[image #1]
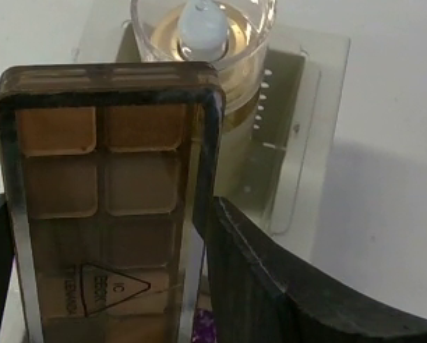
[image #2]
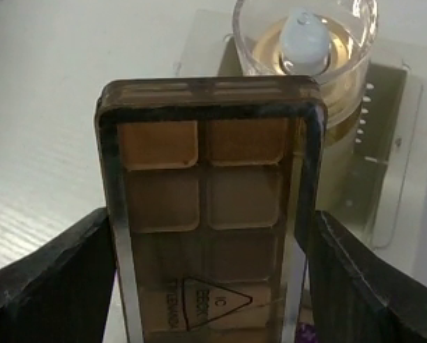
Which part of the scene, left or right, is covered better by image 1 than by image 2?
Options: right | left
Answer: right
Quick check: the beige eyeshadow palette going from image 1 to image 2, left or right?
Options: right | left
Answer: right
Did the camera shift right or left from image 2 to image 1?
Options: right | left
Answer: right
